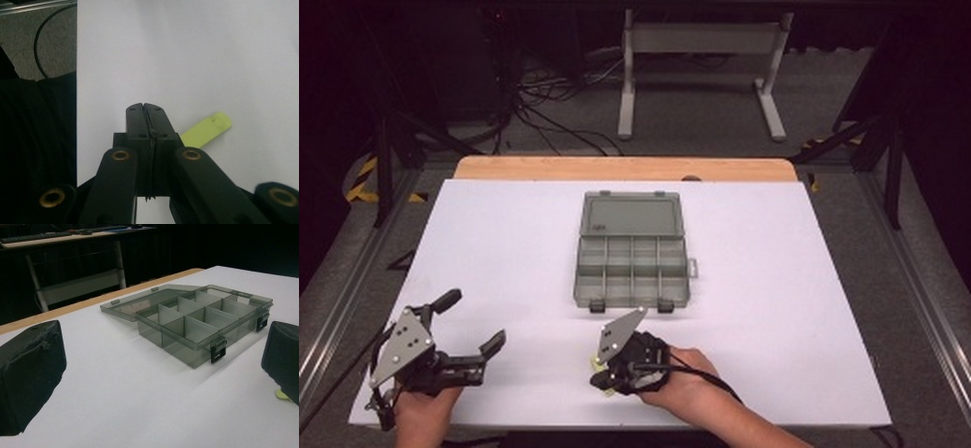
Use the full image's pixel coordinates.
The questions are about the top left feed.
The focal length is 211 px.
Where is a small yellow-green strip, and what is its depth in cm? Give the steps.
Position in the image: (207, 130)
Edge pixels: (200, 121), (212, 139)
Size in the image = sqrt((212 - 200)^2 + (139 - 121)^2) = 22 px
True size ≈ 1.3 cm
Depth = focal length * true size / size in the image = 211 * 1.3 / 22 = 12.5 cm
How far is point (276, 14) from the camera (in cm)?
16.8
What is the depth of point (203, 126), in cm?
13.2
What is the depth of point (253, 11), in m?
0.172
